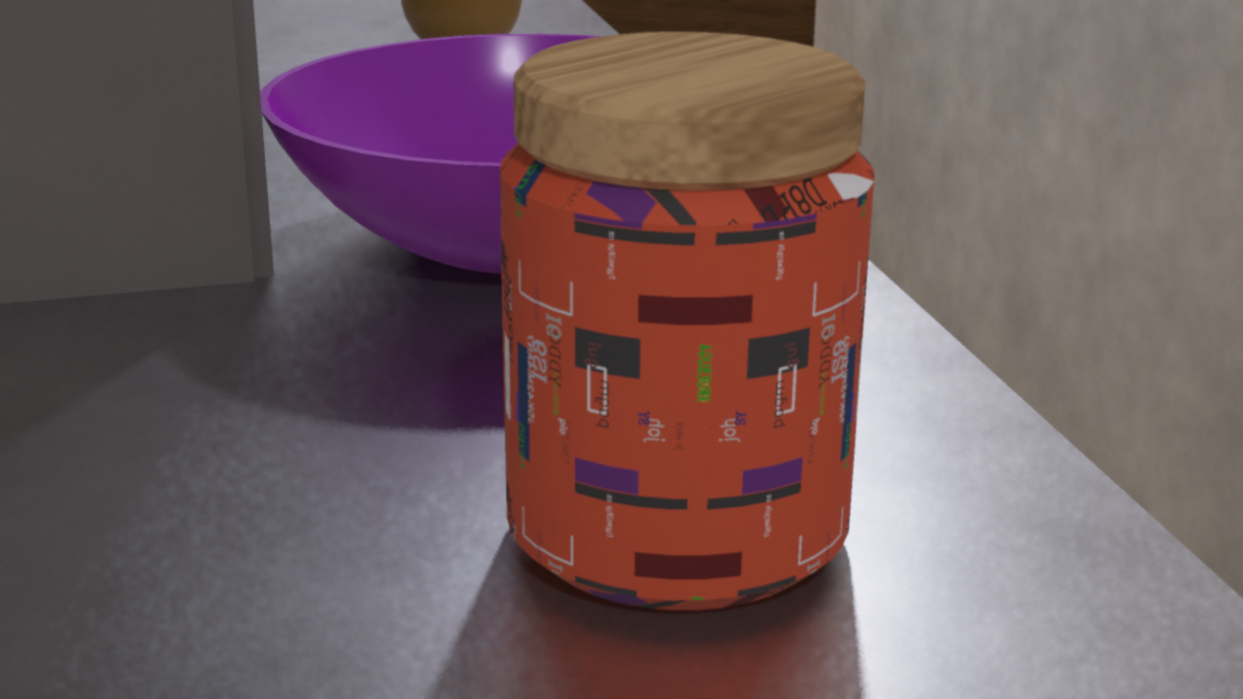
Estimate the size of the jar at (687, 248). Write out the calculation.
Real span ≈ 11.9 cm
Edges: (687, 32), (687, 610)
Span in the image = 610 - 32 = 578 px
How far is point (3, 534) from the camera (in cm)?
36.3
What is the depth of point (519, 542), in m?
0.348
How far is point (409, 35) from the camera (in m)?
0.831
